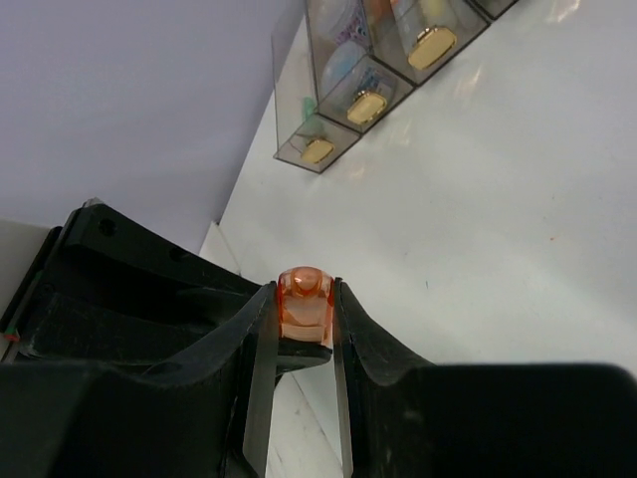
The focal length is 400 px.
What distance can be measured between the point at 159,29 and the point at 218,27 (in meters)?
0.085

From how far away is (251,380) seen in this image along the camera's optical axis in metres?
0.088

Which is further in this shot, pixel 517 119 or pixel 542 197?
pixel 517 119

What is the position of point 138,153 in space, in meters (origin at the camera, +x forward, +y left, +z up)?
(0.631, 0.293, 0.142)

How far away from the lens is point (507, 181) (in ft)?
0.916

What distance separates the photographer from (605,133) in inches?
9.21

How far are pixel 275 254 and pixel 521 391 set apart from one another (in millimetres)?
501

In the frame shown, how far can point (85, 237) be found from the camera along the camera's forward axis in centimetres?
16.0

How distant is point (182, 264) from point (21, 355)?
69mm

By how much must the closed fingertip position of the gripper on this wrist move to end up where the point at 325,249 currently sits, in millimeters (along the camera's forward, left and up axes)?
(289, -11, 11)

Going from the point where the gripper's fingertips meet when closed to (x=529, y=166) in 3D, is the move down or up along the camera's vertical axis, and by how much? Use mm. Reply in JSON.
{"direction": "up", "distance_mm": 71}

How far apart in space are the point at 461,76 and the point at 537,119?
8.9 cm

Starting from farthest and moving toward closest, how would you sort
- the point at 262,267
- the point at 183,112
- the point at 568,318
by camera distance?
the point at 183,112, the point at 262,267, the point at 568,318

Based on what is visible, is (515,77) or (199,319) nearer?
(199,319)

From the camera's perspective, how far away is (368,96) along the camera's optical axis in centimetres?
36.0

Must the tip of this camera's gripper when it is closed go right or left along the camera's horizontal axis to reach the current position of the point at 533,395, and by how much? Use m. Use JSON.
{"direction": "right", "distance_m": 0.023}

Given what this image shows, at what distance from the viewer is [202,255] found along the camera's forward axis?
747 millimetres

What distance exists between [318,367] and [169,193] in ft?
1.438

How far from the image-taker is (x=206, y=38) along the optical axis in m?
0.593

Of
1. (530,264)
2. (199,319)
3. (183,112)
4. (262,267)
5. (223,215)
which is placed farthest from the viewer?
(223,215)

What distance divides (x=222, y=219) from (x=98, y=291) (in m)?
0.553

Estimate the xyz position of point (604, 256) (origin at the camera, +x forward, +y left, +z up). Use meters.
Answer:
(0.222, -0.162, -0.008)

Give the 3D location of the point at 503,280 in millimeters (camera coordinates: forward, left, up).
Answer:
(267, -125, -26)

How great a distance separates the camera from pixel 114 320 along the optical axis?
0.517ft

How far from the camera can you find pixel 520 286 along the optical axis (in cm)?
25.7

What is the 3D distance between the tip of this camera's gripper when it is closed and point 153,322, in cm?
7.6

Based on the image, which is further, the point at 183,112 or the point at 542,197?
the point at 183,112
